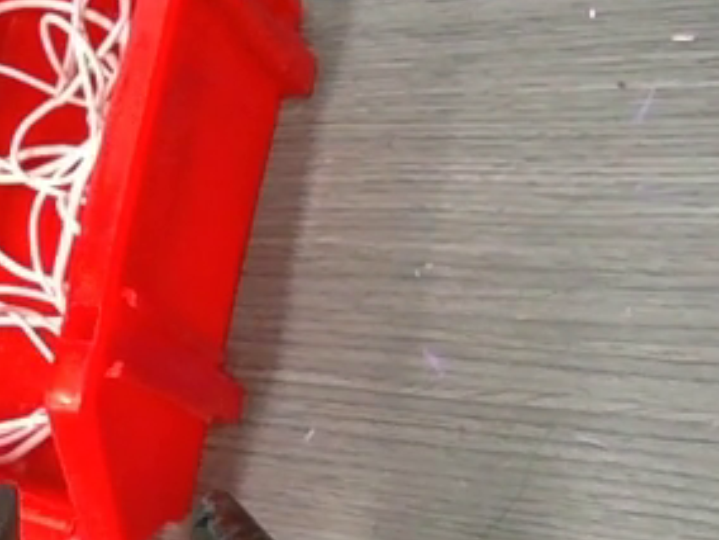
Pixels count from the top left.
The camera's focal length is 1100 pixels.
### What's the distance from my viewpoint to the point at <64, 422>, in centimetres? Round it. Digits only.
21

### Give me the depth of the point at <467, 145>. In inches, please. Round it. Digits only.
11

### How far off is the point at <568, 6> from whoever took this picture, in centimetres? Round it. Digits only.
29

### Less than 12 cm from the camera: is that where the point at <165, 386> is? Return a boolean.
False

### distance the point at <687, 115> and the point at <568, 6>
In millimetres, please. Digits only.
41

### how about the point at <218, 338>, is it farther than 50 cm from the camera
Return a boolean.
False

